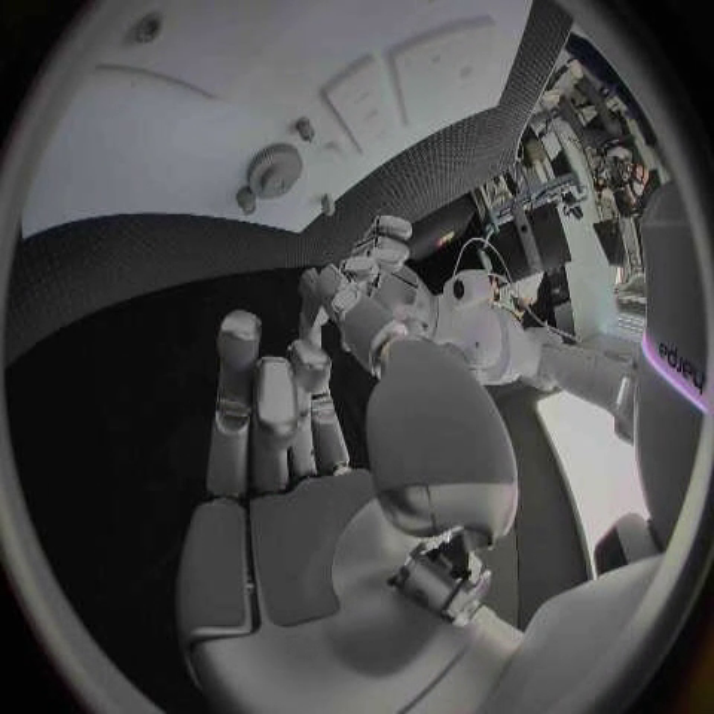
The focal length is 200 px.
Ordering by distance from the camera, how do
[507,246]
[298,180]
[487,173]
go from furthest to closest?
1. [507,246]
2. [487,173]
3. [298,180]

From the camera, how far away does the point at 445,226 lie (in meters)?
1.227

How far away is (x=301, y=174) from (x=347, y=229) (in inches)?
10.23

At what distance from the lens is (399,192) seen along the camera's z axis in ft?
1.248

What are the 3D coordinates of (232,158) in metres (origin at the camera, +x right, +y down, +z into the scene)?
(-0.110, -0.147, 0.131)

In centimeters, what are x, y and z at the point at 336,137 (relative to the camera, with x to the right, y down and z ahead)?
(-1.6, -19.6, 17.3)

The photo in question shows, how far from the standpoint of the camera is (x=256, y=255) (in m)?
0.333

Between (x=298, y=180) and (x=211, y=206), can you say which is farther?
(x=298, y=180)

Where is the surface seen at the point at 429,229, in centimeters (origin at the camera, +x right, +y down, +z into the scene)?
(55.9, -73.1, 127.8)

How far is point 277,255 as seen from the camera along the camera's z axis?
38.3 cm

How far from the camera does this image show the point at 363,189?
0.315 m

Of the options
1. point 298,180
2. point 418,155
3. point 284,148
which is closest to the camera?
point 284,148

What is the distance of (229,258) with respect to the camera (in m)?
0.287

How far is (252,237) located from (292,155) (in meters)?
0.154

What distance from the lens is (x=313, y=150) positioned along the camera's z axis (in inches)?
7.01

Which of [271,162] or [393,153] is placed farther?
[393,153]

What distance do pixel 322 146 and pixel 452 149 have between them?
26.8 centimetres

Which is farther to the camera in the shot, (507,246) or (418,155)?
(507,246)

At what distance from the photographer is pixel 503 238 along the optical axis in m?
0.941

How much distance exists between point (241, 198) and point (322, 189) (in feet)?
0.420

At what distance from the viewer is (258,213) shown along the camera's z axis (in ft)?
0.754

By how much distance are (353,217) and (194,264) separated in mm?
326

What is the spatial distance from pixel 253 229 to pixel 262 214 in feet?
0.109
